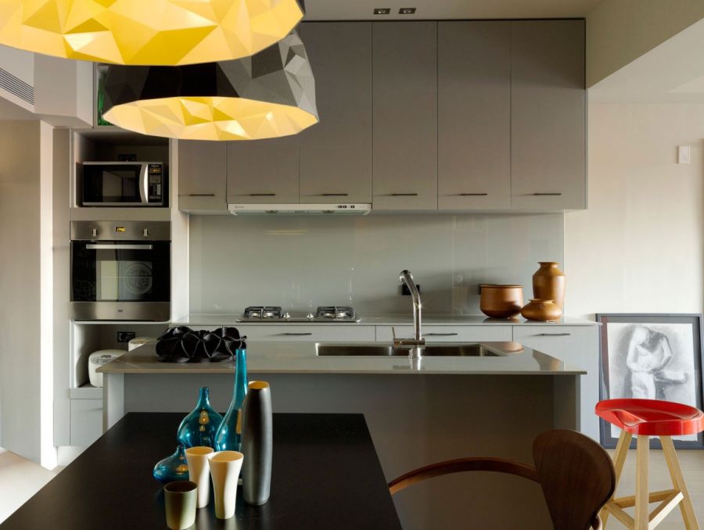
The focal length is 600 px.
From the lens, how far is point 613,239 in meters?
4.28

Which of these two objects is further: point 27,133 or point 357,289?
point 357,289

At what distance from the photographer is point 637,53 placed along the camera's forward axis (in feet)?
10.4

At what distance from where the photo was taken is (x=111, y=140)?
395 centimetres

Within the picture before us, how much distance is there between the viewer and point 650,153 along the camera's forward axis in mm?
4281

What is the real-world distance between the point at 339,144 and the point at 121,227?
1431mm

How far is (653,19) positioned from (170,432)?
9.68ft

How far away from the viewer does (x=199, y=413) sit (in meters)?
1.44

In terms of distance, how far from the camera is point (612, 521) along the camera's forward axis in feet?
9.48

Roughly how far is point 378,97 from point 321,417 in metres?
2.45

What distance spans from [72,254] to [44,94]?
0.95 meters

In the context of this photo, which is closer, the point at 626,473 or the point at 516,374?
the point at 516,374

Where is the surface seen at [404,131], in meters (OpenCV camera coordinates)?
(0.33, -0.84, 3.81)

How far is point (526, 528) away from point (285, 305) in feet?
7.72

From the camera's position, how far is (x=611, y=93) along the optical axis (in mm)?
3924

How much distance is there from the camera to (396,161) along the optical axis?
3801mm

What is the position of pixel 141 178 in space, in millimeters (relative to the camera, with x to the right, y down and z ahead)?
(-1282, -527, 3688)

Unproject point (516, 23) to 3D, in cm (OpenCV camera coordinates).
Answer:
(104, -152, 382)

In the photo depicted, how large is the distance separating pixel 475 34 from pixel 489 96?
1.32 ft

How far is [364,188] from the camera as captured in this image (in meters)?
3.79

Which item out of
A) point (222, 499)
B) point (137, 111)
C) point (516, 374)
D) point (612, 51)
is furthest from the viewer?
point (612, 51)

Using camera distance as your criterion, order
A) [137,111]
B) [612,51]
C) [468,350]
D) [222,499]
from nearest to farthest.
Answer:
1. [222,499]
2. [137,111]
3. [468,350]
4. [612,51]

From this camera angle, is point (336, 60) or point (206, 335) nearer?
point (206, 335)
